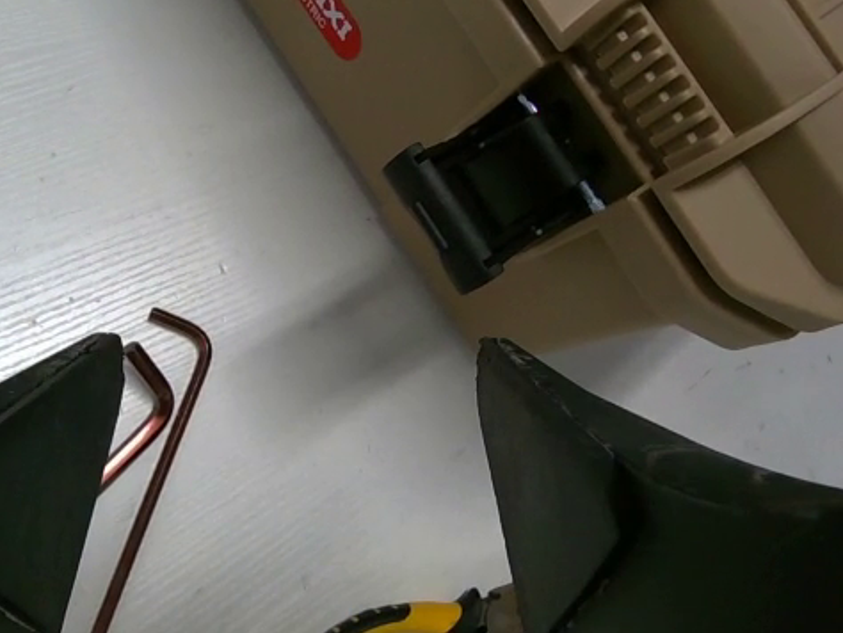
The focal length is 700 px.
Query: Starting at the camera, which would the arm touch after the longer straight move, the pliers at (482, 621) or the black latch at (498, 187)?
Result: the pliers
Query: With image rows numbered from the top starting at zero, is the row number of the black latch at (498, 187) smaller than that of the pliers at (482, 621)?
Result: yes
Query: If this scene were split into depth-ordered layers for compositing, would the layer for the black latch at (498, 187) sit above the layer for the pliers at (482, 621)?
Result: yes
